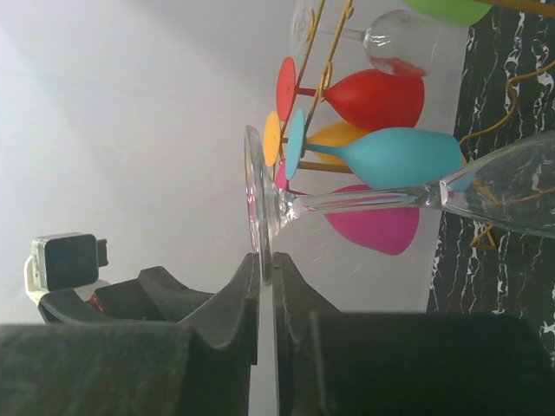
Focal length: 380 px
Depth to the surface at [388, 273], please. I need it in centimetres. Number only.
75
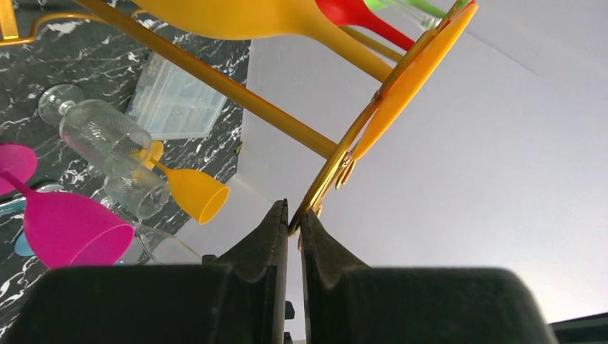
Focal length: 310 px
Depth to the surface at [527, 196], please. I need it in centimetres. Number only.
59
